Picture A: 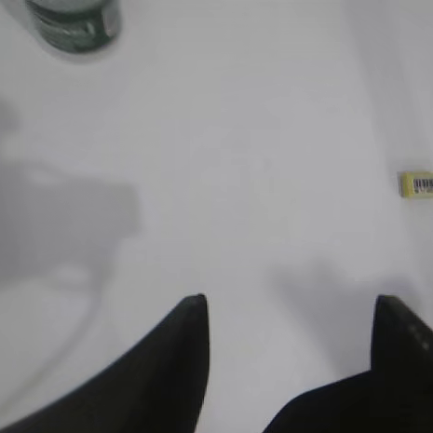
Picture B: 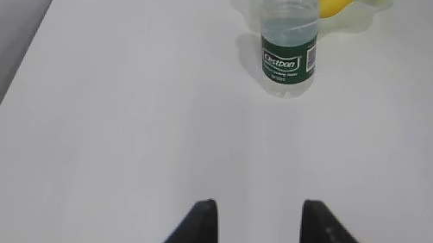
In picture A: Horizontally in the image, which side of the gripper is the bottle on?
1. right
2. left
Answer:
2. left
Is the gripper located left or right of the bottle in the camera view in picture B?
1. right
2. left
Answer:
2. left
